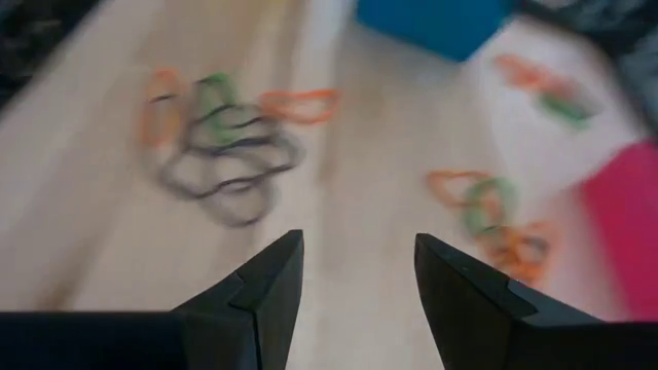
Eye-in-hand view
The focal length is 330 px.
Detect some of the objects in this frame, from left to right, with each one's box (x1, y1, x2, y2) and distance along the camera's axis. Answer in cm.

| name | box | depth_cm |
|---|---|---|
| orange rubber band | [139, 68, 184, 147] | 27.7 |
| green rubber band | [200, 73, 239, 145] | 29.3 |
| orange rubber band | [259, 88, 339, 125] | 30.3 |
| green rubber band | [463, 178, 516, 236] | 30.2 |
| orange rubber band | [495, 54, 575, 98] | 48.3 |
| green rubber band | [540, 94, 592, 131] | 46.7 |
| pink box | [581, 142, 658, 321] | 32.5 |

